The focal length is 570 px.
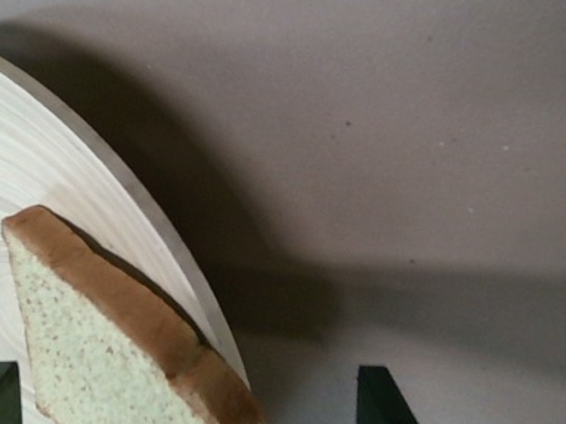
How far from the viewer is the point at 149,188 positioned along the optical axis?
230 mm

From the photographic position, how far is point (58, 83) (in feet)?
0.750

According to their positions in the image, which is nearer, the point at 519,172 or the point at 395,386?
the point at 395,386

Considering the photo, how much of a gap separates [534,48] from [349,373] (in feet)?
0.435

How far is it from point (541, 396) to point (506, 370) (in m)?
0.013

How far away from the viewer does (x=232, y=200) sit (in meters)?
0.214

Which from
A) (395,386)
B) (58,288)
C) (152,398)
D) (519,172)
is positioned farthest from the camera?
(58,288)

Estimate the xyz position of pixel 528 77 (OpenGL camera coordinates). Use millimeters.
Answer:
(64, 36, -154)

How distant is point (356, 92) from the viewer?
17.6cm

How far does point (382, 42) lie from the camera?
166mm

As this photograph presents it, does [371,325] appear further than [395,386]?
Yes

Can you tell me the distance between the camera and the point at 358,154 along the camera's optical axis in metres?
0.184

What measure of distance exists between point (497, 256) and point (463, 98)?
5.0 centimetres

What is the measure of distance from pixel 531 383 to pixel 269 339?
0.094 metres

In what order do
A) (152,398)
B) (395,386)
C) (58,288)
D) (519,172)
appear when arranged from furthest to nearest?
1. (58,288)
2. (152,398)
3. (519,172)
4. (395,386)

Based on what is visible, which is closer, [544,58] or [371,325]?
[544,58]

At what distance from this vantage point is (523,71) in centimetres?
15.4

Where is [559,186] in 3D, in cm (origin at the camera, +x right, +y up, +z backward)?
(7.5, 0.7, -16.3)

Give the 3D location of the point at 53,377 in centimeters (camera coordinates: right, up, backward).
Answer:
(-10.2, -7.4, -25.2)

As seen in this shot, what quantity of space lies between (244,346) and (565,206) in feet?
0.445

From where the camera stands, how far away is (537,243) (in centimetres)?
17.2

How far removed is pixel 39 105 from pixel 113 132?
5.2cm

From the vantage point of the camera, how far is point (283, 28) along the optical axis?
0.580 feet
